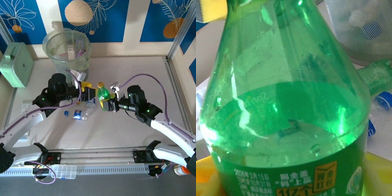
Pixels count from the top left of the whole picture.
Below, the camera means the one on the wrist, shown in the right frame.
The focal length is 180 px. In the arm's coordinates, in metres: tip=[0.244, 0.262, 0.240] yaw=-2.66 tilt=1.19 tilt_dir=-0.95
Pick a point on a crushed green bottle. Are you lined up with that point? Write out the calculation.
Crushed green bottle: pixel (378, 75)
Going straight down, the gripper lands at: (296, 159)
Gap right in the picture: about 0.098 m
Gap up in the picture: about 0.204 m
Picture right, in the arm's axes = (cos(yaw), sin(yaw)) = (cos(-2.66), sin(-2.66)) = (-0.886, -0.463)
Picture up, in the arm's axes = (-sin(yaw), cos(yaw)) = (0.463, -0.886)
Move = gap right * picture right + gap up * picture up = 0.098 * (-0.886, -0.463) + 0.204 * (0.463, -0.886) = (0.008, -0.226) m
Goal = tip + move = (0.244, 0.262) + (0.008, -0.226) = (0.252, 0.036) m
Length of the move = sqrt(0.008^2 + (-0.226)^2) = 0.226 m
Lined up (within 0.02 m)? 0.226 >= 0.02, so no
